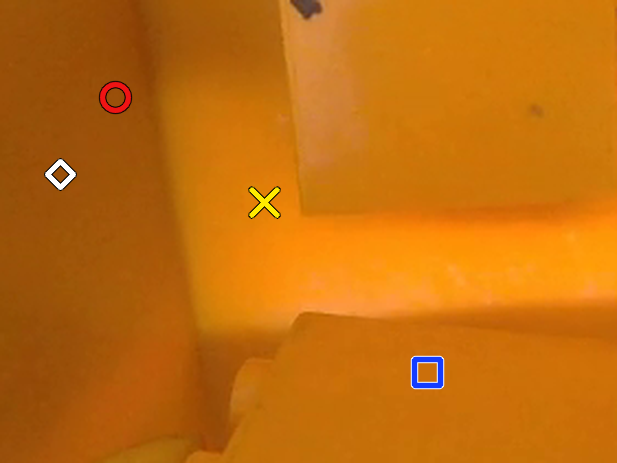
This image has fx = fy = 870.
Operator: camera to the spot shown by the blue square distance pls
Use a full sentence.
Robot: The depth of the spot shown by the blue square is 8.8 cm.
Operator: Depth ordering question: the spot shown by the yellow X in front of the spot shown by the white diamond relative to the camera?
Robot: No.
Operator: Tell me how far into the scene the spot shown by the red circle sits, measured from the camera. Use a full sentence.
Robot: As far as I can tell, the spot shown by the red circle is 12.7 cm from the camera.
